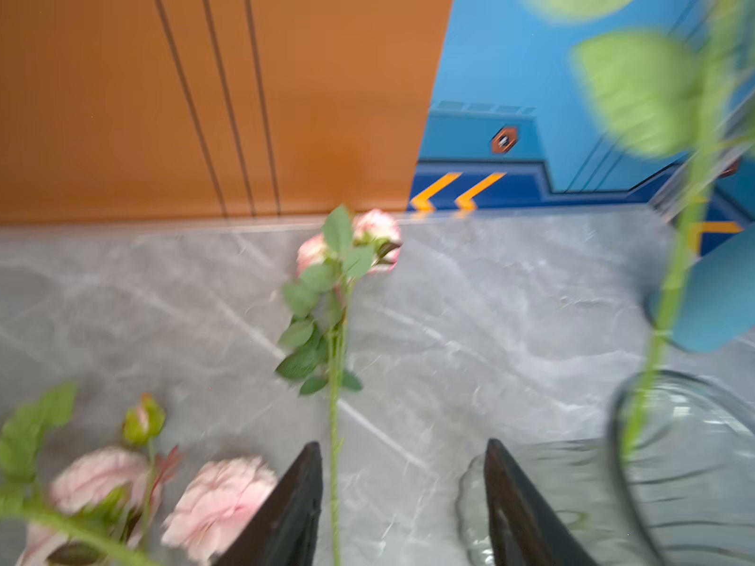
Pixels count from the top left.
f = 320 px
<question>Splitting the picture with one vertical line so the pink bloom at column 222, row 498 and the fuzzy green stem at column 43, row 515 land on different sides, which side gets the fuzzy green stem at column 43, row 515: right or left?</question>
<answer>Left</answer>
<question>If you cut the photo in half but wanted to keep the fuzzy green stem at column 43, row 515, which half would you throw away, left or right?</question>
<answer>Right</answer>
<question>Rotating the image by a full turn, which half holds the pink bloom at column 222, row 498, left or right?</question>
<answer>Left</answer>
